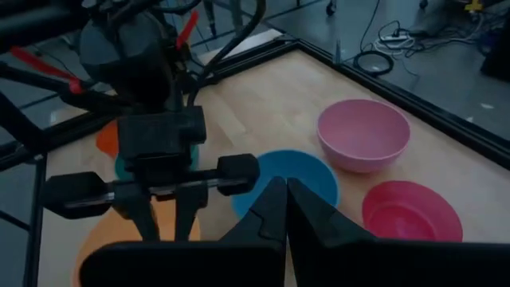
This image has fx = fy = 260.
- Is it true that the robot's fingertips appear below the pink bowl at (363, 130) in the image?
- yes
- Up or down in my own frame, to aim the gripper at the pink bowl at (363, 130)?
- down
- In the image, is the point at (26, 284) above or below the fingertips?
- below
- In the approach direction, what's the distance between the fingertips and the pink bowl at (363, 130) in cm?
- 37.3 centimetres
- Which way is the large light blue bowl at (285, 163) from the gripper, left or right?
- right
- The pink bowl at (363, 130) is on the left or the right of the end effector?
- right
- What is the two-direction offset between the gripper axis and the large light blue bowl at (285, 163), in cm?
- right: 3.5 centimetres, down: 12.2 centimetres
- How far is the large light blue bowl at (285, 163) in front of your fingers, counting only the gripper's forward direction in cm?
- 29.3 centimetres
